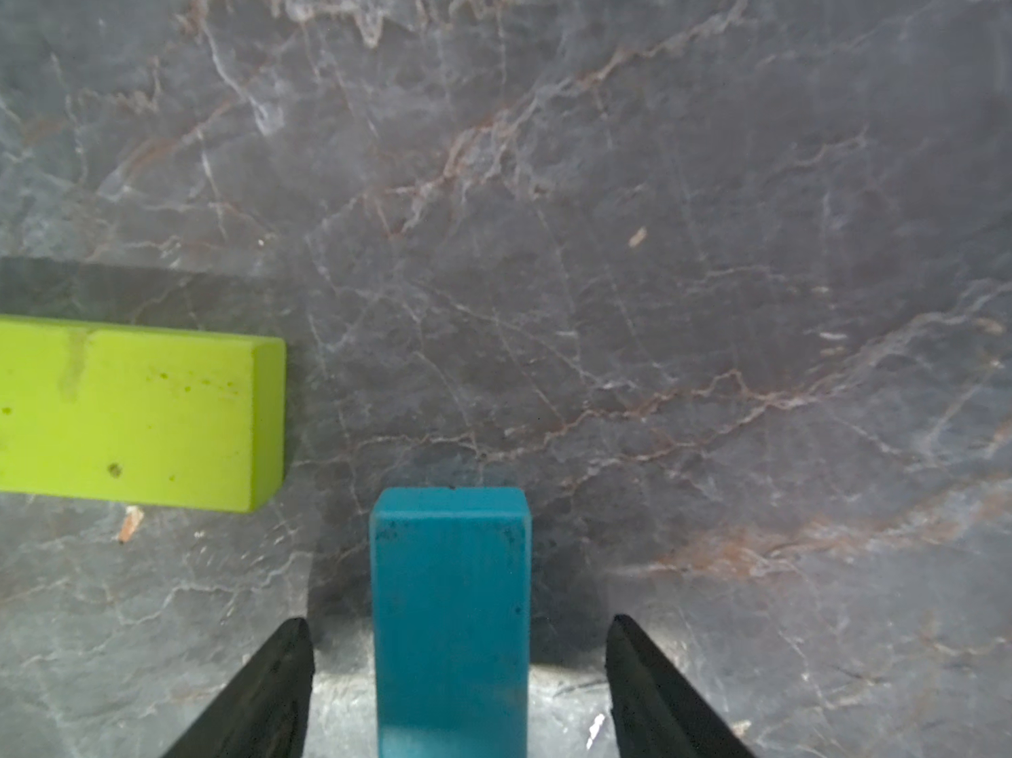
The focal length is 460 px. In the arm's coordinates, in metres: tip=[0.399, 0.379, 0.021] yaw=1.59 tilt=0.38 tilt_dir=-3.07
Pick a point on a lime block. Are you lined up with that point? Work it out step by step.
Lime block: at (94, 409)
Going straight down, the gripper lands at: (463, 654)
Offset right in the picture ~ -0.067 m
Offset up in the picture ~ 0.049 m
Picture right, in the arm's axes = (cos(yaw), sin(yaw)) = (cos(1.59), sin(1.59)) = (-0.019, 1.000)
Picture up, in the arm's axes = (-sin(yaw), cos(yaw)) = (-1.000, -0.019)
Move = offset right * picture right + offset up * picture up = -0.067 * (-0.019, 1.000) + 0.049 * (-1.000, -0.019) = (-0.048, -0.068) m
New position = tip + move = (0.399, 0.379) + (-0.048, -0.068) = (0.351, 0.311) m
Distance to move = sqrt((-0.048)**2 + (-0.068)**2) = 0.083 m
Lined up (within 0.02 m)? 0.083 >= 0.02, so no
